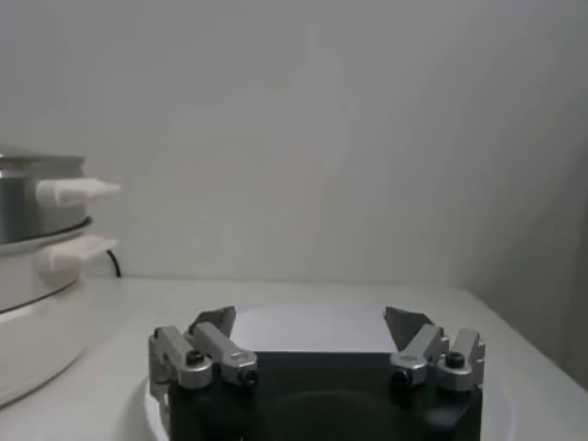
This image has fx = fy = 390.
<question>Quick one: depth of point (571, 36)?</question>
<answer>63.5 centimetres</answer>
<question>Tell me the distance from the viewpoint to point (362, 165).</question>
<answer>68.0 centimetres</answer>
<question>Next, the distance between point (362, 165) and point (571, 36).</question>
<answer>39.4 centimetres</answer>
